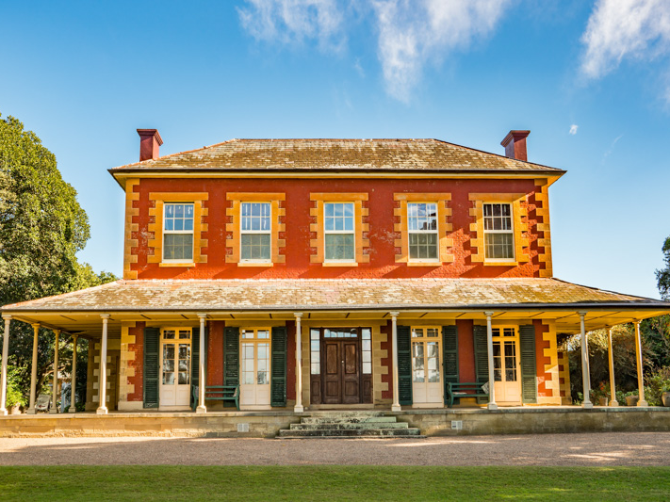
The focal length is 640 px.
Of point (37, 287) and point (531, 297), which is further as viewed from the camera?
point (37, 287)

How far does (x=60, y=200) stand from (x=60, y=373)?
8.66 meters

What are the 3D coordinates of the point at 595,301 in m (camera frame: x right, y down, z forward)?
(6.11, 1.19, 14.97)

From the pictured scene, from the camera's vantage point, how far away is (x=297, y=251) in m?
17.0

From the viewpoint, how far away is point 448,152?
18982 millimetres

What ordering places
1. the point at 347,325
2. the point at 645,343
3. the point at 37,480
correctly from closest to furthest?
the point at 37,480 → the point at 347,325 → the point at 645,343

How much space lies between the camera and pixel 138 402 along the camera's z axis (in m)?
15.8

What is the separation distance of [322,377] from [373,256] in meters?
3.46

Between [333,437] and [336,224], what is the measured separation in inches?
235

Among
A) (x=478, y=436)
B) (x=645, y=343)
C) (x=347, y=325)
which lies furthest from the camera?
(x=645, y=343)

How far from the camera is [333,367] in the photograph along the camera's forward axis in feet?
53.8

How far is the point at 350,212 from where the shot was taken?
57.2 ft

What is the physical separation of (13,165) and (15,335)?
6198mm

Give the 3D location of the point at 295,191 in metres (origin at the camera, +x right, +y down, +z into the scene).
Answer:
(-1.07, -1.61, 17.33)

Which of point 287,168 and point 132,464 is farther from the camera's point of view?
point 287,168

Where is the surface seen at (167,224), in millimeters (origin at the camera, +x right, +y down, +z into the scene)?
(-4478, -705, 17035)

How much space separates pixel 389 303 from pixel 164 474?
282 inches

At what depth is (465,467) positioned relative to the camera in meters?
9.48

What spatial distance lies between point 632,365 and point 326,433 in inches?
528

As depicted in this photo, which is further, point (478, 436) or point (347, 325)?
point (347, 325)

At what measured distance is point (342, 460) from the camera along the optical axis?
10391mm

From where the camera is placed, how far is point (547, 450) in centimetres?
1131

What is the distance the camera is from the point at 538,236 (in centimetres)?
1750
